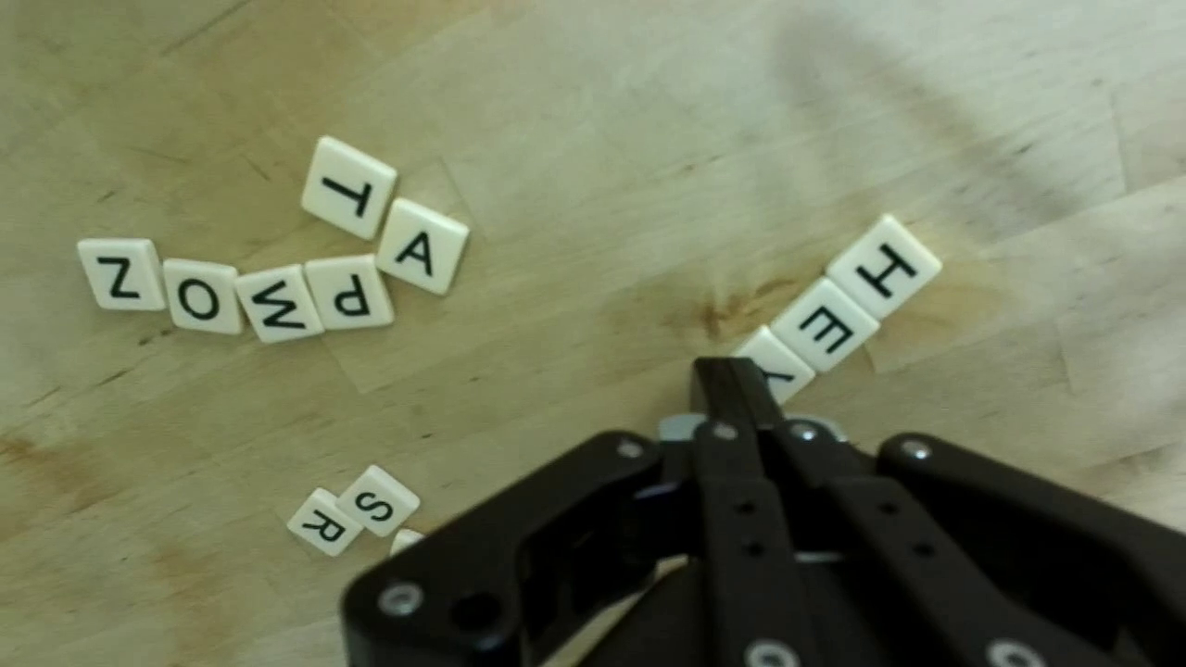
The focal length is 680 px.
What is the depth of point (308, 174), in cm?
16.3
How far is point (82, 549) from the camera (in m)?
0.23
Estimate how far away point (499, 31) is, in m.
0.14
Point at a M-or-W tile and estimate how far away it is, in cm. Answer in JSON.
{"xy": [278, 303], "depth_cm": 17.4}
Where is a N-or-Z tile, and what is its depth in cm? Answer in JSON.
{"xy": [122, 276], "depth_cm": 17.6}
